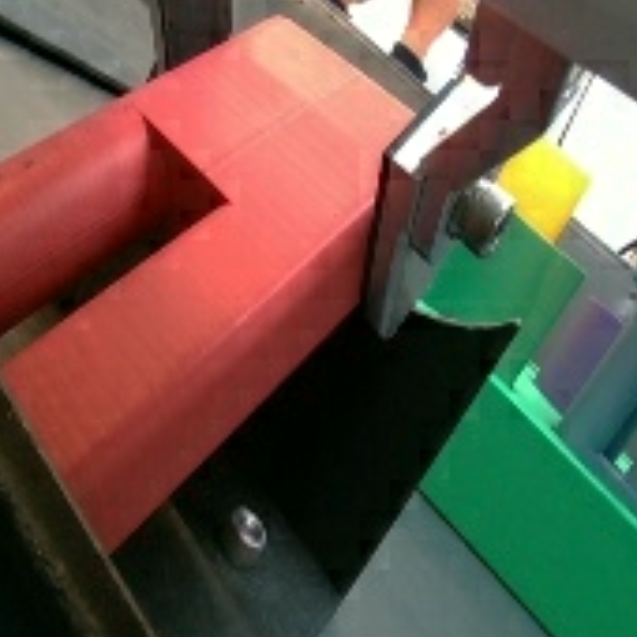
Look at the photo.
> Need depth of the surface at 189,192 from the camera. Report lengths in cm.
It's about 12.5 cm away.
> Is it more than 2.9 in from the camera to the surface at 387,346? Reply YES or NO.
YES
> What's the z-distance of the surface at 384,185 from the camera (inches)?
Its depth is about 4.6 in.
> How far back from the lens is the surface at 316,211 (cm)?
About 11.8 cm.
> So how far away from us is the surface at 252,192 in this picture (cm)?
It's 11.8 cm away.
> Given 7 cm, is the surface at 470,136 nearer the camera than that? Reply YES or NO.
NO
